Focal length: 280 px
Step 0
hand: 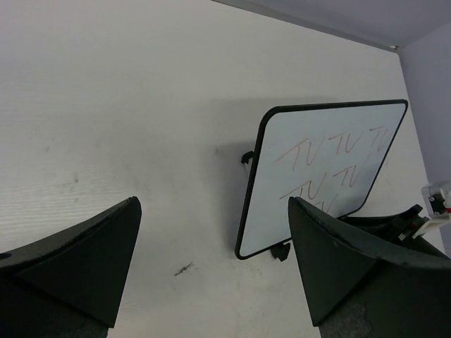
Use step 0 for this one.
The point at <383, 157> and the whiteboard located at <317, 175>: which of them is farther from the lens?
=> the point at <383, 157>
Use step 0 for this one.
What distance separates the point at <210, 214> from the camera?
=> approx. 39.1 centimetres
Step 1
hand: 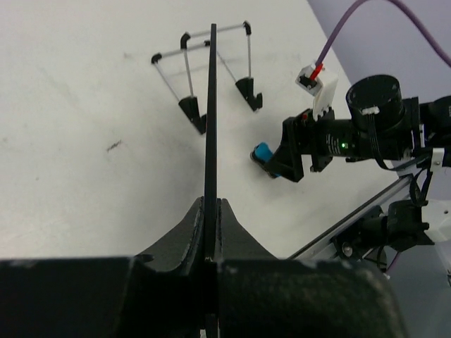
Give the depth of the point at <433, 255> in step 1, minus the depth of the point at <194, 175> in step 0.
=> 35.7 centimetres
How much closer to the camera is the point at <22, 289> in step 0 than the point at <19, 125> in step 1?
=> 29.9 centimetres
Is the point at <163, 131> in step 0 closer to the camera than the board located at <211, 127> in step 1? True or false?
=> false
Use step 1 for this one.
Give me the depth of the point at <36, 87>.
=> approx. 38.8 centimetres
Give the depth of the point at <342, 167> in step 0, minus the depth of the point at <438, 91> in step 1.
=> -28.8 centimetres
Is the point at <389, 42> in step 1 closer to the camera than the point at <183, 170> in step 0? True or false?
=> false
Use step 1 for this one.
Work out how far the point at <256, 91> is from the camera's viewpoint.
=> approx. 60.4 centimetres
